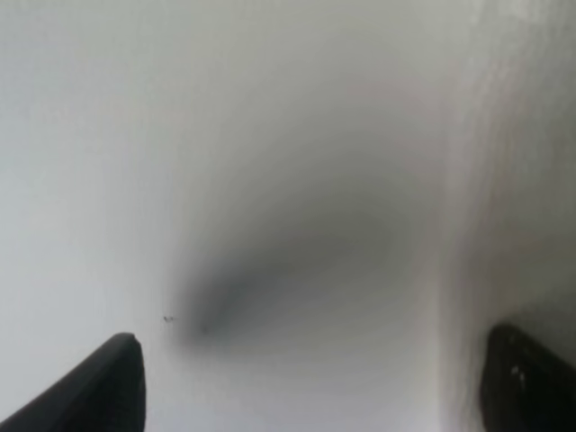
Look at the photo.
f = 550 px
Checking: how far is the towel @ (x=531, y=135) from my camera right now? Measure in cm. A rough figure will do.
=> 12cm.
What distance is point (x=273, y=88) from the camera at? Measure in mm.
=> 123mm.
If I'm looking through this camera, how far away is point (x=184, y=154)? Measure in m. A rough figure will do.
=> 0.13m.
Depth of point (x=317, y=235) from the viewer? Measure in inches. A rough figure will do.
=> 5in.
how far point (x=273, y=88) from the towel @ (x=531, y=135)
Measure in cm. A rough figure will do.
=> 6cm.
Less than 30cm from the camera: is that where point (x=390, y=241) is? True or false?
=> True.
